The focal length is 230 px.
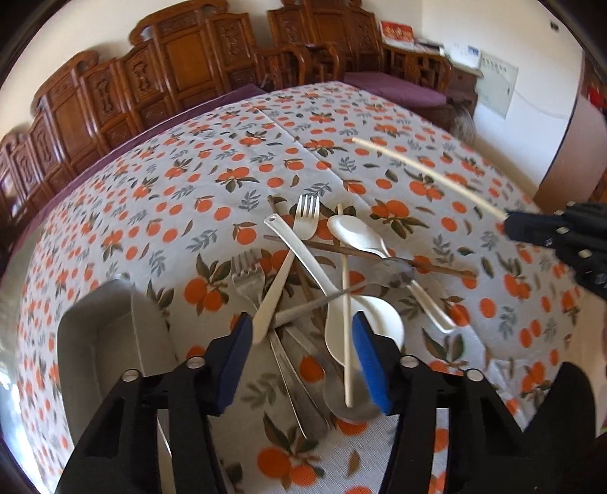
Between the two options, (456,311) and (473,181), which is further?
(473,181)

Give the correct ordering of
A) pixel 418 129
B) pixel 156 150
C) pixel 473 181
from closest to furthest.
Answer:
1. pixel 473 181
2. pixel 418 129
3. pixel 156 150

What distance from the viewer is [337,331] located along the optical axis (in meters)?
0.165

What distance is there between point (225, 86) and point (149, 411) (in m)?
1.284

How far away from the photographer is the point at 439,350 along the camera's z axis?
6.08 inches

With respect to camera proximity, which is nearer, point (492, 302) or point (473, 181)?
point (492, 302)

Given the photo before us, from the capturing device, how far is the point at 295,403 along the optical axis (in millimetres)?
145

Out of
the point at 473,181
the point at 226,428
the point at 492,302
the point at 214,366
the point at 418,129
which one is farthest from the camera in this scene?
the point at 418,129

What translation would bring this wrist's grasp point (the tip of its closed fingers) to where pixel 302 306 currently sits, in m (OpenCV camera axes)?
(0.000, 0.003, 0.053)

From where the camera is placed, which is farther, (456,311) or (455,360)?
(456,311)

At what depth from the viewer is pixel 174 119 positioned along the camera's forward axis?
0.808 metres

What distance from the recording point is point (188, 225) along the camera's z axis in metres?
0.250

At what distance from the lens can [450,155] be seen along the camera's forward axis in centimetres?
30.5

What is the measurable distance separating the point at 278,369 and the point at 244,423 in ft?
0.169

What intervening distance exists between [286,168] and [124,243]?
0.244 meters

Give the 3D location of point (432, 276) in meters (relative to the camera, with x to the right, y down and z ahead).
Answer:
(0.119, 0.017, 0.191)

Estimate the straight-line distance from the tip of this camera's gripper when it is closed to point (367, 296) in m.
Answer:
0.064

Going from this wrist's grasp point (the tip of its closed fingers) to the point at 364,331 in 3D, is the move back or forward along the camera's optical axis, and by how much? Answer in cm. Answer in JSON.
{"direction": "back", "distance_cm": 3.3}

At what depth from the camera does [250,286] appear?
0.181 metres

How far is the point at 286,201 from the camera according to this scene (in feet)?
0.841

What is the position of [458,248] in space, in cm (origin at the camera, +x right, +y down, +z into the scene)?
(16.2, -1.0, 20.5)

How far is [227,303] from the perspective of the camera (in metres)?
0.193

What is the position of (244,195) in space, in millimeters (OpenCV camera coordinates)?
(-71, -76, 269)

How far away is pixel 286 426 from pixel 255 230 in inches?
7.22

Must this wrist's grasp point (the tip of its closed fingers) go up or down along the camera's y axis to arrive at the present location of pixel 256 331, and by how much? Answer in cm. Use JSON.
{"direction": "down", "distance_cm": 2.1}

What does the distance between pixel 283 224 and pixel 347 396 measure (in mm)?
151

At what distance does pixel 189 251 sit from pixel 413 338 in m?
0.230
